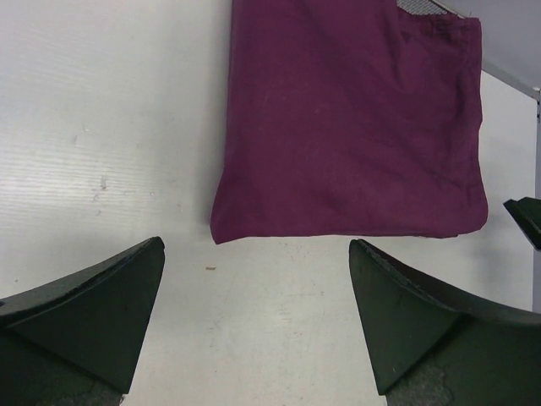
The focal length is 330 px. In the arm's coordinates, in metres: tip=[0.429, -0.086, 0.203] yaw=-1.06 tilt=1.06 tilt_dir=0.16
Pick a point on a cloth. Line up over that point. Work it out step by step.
Cloth: at (353, 97)
Spot straight below the gripper: (164, 237)
Error right in the picture ≈ 0.179 m
Error up in the picture ≈ 0.148 m
Picture right, in the arm's axes = (cos(yaw), sin(yaw)) = (cos(-1.06), sin(-1.06)) = (0.489, -0.872)
Picture up, in the arm's axes = (-sin(yaw), cos(yaw)) = (0.872, 0.489)
Move = error right × picture right + error up × picture up = 0.179 × (0.489, -0.872) + 0.148 × (0.872, 0.489) = (0.217, -0.084) m
Target = tip + move = (0.429, -0.086) + (0.217, -0.084) = (0.646, -0.170) m
Length of the move = √(0.217² + (-0.084)²) = 0.233 m
Already lined up (within 0.02 m)? 0.233 ≥ 0.02, so no
